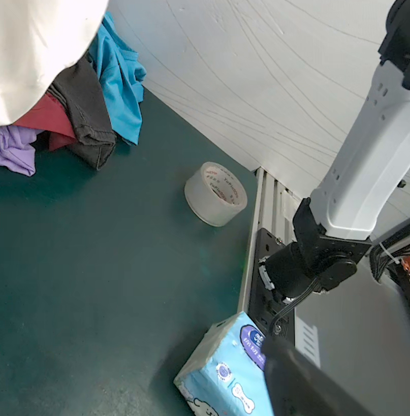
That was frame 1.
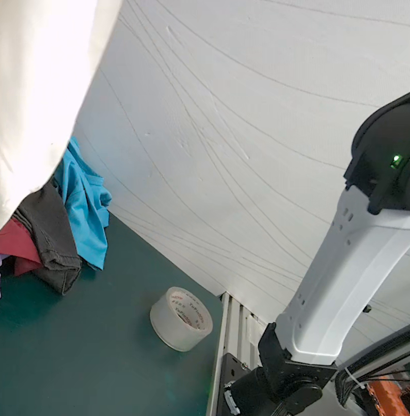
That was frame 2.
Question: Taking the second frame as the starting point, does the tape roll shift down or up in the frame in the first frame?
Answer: up

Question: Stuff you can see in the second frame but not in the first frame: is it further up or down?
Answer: up

